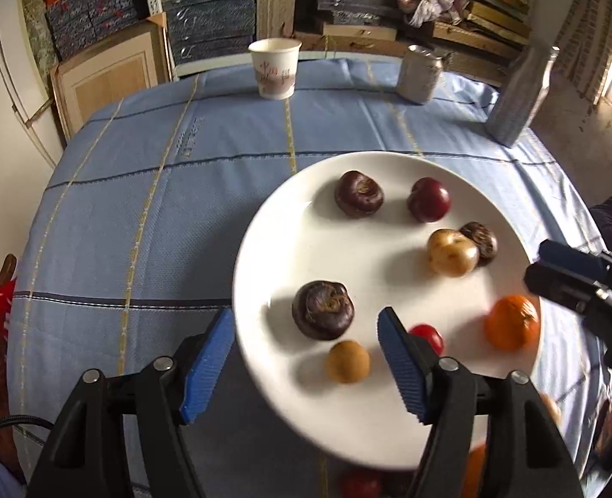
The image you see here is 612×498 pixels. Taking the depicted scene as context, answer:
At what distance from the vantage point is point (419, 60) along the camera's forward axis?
0.29 metres

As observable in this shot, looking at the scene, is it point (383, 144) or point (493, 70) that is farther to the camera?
point (493, 70)

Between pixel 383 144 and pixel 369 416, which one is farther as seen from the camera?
pixel 383 144

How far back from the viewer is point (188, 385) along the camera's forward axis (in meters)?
0.07

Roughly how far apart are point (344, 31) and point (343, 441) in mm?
1312

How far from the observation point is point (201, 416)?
15.1cm

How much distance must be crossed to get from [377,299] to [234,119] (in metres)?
0.29

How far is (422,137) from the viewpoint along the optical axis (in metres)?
0.31

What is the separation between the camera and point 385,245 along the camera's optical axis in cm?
21.3

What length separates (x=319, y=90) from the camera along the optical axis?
0.36 metres

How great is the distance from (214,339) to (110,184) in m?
0.28

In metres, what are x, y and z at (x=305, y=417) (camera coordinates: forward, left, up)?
(0.129, 0.000, -0.097)

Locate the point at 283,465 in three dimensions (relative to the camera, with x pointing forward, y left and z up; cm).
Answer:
(13.7, 1.6, -14.9)

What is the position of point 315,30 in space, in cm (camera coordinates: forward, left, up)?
(91.2, -4.4, 100.7)

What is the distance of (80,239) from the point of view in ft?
0.69

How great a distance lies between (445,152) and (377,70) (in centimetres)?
23.2

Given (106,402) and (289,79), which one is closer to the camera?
(106,402)

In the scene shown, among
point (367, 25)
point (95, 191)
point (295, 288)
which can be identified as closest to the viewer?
point (295, 288)

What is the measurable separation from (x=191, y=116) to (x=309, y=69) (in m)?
0.22

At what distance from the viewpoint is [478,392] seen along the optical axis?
64 mm

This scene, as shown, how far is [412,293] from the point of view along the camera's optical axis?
19.3 cm

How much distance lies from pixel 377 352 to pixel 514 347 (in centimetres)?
11.4

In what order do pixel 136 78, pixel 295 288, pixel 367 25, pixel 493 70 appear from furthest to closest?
pixel 493 70 → pixel 367 25 → pixel 136 78 → pixel 295 288
